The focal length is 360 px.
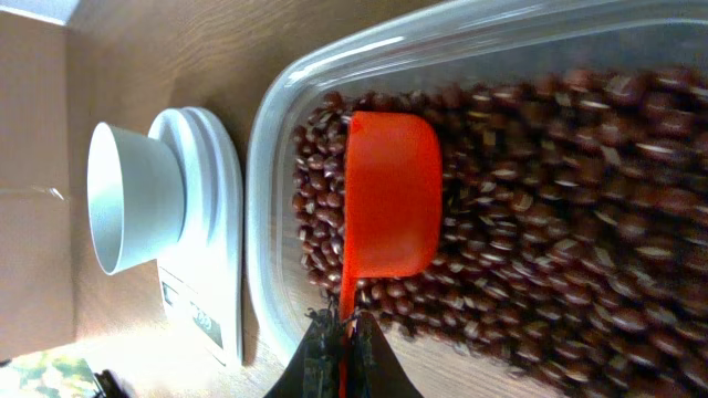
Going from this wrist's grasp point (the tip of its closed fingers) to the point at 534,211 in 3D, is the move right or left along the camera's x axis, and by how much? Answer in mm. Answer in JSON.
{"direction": "right", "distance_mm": 54}

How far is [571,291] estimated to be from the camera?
0.100 m

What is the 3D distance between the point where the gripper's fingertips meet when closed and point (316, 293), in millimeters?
60

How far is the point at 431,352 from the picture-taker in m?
0.177

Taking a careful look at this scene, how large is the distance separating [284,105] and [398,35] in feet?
0.177

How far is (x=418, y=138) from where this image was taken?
0.108m

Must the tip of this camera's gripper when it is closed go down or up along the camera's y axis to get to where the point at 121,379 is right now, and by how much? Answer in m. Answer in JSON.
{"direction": "down", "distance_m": 0.274}

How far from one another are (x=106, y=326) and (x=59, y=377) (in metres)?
2.274

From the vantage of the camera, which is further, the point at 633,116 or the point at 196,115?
the point at 196,115

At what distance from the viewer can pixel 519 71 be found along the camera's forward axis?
9.8 centimetres

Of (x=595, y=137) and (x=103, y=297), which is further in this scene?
(x=103, y=297)

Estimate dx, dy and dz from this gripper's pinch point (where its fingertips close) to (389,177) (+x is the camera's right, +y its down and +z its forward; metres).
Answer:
(0.011, -0.041, 0.007)

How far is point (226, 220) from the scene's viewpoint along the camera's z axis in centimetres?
27.8

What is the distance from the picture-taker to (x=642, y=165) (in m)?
0.085

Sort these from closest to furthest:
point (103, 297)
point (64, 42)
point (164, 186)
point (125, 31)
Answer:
point (164, 186)
point (125, 31)
point (103, 297)
point (64, 42)

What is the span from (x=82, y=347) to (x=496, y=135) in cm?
108.3

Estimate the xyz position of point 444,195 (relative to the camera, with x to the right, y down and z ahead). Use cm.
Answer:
(3.1, -0.1, 11.9)

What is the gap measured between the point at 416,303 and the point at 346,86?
0.084m

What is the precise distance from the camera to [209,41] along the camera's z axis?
337mm

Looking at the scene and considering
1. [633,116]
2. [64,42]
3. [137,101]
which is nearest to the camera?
[633,116]

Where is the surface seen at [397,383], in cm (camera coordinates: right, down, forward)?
(0.8, 3.0, 5.9)

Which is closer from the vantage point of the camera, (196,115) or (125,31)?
(196,115)

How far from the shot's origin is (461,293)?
0.408 ft

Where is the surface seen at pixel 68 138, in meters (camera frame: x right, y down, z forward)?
(-0.716, -0.151, 0.899)

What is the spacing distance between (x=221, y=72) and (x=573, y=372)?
32.7 cm

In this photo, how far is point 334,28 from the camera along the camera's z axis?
220 mm

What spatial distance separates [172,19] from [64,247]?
2.669 feet
